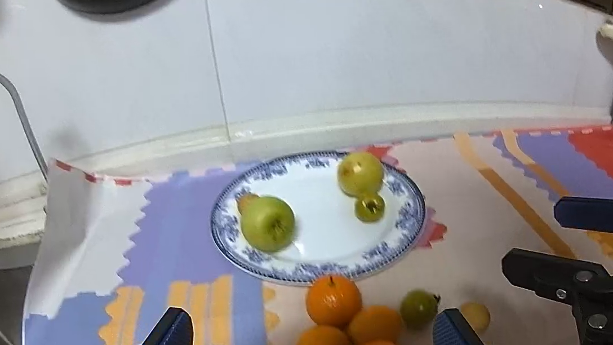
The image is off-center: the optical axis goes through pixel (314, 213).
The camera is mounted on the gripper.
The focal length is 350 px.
Suppose the camera sits at the origin with axes x forward, y left, z up. Where, in centimeters, is the green apple? (29.4, 3.8, -0.4)
